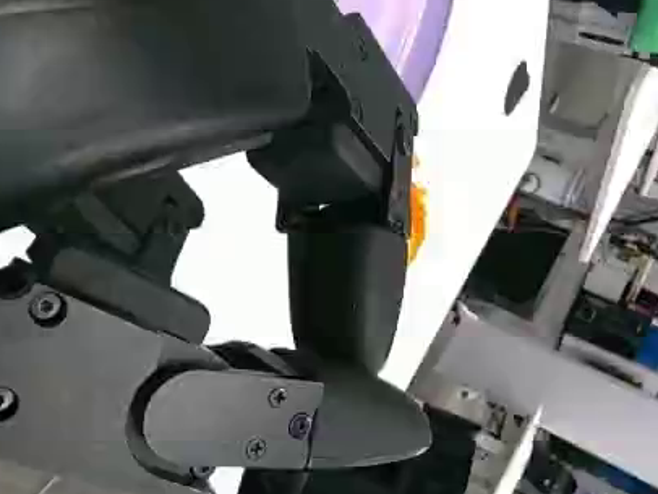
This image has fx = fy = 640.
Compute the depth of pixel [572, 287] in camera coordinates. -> 457.0 cm.
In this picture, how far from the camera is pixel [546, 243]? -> 257.6 cm.
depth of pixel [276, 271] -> 39.9 cm.
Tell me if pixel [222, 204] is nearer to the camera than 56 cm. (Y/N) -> Y.
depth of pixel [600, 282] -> 459.4 cm.
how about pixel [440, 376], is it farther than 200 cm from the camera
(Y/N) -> Y.
